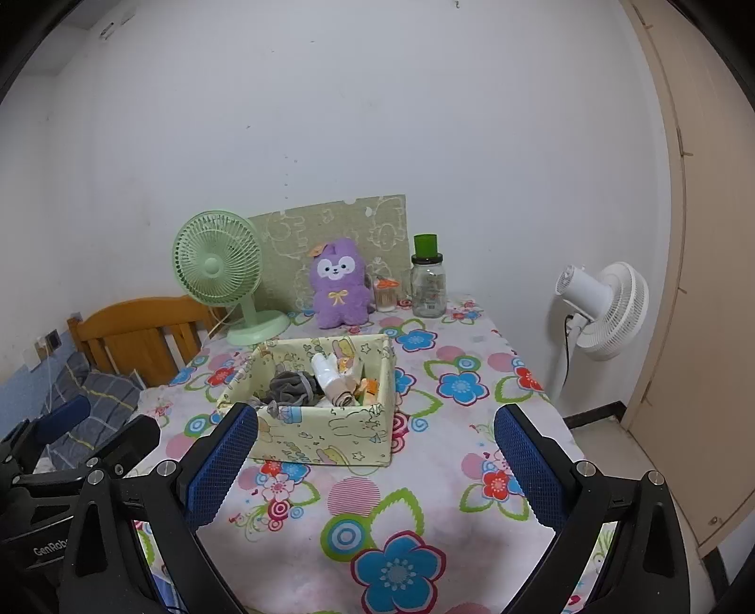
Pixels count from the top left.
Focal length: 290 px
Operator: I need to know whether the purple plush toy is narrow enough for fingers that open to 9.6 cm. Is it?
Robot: No
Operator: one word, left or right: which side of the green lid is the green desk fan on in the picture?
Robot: left
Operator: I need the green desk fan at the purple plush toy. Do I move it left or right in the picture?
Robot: right
